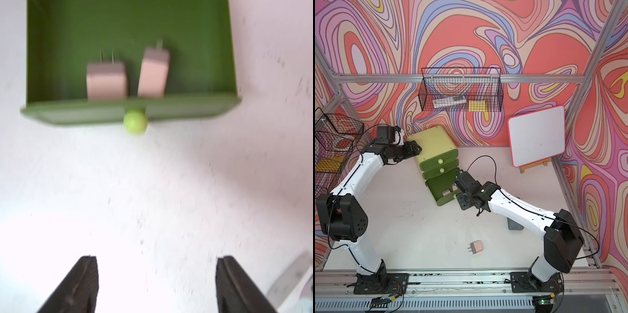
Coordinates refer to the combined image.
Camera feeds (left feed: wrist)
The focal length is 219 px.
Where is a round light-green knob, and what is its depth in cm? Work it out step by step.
Pixel: (135, 121)
Edge pixels: (124, 127), (146, 117)
Size in the image = √((146 - 124)² + (127 - 117)²) = 24 px
True size ≈ 2.3 cm
Distance = focal length × true size / size in the image = 219 × 2.3 / 24 = 21.0 cm
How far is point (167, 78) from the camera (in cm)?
25.3
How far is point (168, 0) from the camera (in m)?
0.260
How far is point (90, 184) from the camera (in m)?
0.240
